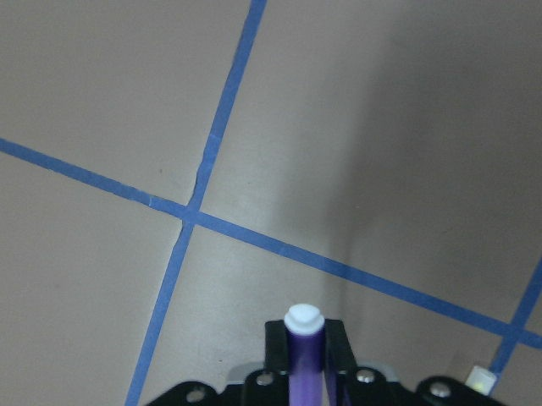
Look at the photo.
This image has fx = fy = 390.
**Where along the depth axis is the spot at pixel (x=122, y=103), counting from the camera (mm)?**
Depth: 278 mm.

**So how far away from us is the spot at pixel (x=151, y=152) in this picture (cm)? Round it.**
The depth is 28 cm.

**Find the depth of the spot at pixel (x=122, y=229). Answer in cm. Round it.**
29 cm or so.

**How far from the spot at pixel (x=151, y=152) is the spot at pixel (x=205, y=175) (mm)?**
Straight line: 43 mm.

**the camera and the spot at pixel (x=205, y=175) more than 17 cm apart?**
Yes

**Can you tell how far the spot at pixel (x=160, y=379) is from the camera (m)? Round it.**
I'd say 0.31 m.

